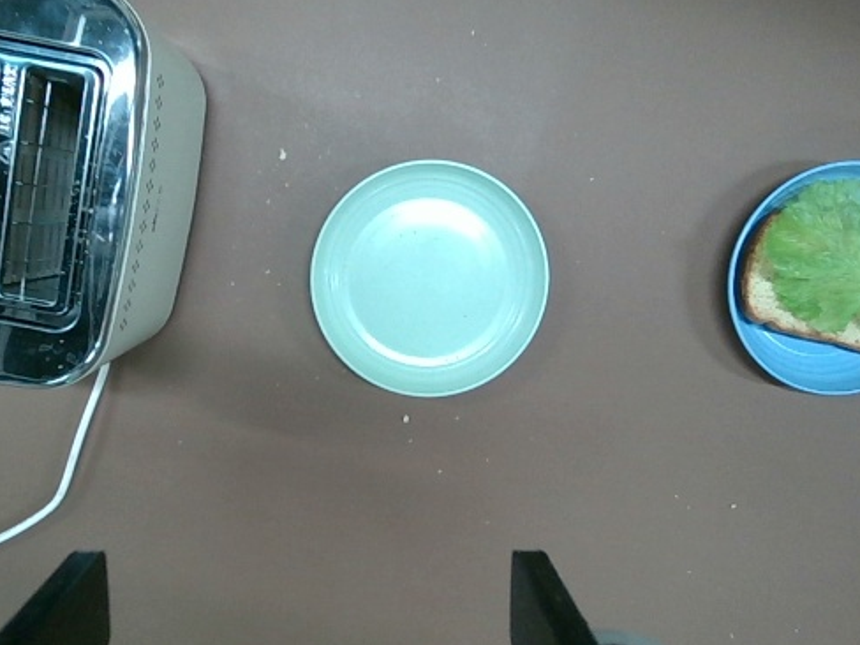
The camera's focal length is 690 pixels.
**Question:** In a selfie-style mirrored version of this photo, is the toaster seen at <99, 104> on the right side?
**Answer:** yes

**Question:** To remove the toaster seen at <99, 104> from the shot by discarding one half, right or left, which half goes?
**Answer:** left

